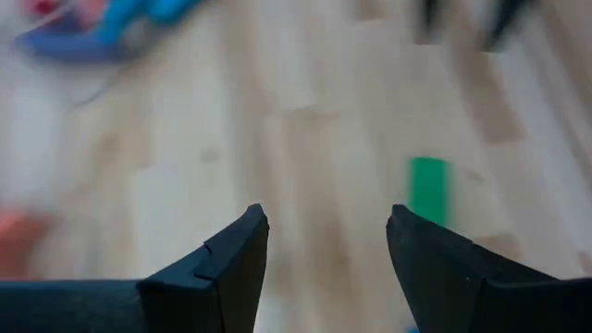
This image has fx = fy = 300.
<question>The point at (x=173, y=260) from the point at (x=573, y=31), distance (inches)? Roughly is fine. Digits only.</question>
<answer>17</answer>
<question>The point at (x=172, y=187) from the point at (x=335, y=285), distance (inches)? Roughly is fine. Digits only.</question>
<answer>6</answer>
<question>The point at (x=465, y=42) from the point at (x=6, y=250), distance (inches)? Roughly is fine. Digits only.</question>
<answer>17</answer>
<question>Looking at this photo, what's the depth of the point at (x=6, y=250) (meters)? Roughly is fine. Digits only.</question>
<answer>0.22</answer>
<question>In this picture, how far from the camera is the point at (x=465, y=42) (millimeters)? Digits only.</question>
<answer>288</answer>
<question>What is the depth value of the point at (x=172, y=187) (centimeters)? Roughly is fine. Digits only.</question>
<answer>26</answer>
